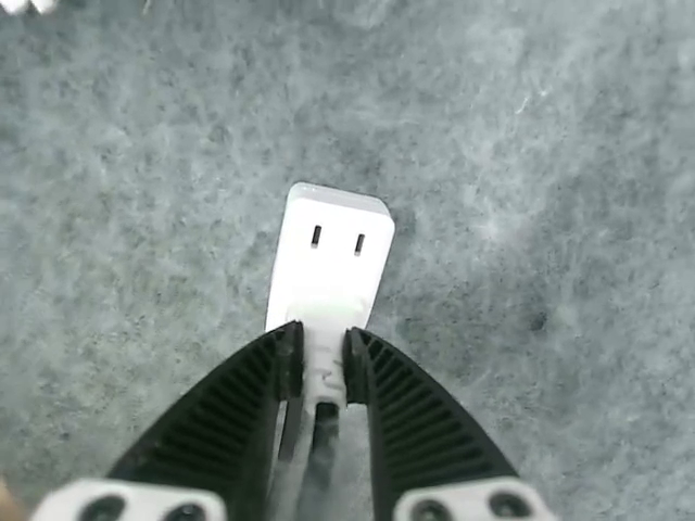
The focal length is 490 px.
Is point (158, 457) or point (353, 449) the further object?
point (353, 449)

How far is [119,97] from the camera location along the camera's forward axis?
0.13m

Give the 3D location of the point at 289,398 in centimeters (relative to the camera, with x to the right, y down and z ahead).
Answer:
(-1.6, 3.2, 11.3)

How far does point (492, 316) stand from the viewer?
15.9cm

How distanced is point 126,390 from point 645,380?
0.18 metres

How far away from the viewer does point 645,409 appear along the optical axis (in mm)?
178

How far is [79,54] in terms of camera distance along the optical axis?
12.3 centimetres

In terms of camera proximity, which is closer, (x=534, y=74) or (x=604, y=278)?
(x=534, y=74)

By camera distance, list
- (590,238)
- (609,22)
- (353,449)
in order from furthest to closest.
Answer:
(353,449) > (590,238) > (609,22)

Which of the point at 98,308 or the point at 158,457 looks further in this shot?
the point at 98,308

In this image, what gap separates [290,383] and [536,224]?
0.09 m

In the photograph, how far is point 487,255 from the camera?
15.0cm

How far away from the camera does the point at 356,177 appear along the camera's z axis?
13.8cm

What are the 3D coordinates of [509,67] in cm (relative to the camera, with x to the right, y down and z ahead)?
(4.0, -5.0, 12.8)

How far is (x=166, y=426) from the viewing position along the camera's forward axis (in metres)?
0.09

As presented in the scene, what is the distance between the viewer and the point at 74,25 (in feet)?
0.39

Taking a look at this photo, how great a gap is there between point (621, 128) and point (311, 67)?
0.09m

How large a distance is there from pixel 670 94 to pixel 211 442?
0.14m

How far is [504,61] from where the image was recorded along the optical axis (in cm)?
12.8

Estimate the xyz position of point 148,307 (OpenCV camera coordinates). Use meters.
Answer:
(-0.065, 0.014, 0.151)

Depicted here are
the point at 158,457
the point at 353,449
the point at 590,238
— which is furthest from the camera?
the point at 353,449

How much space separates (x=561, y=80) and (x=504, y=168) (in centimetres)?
2.6
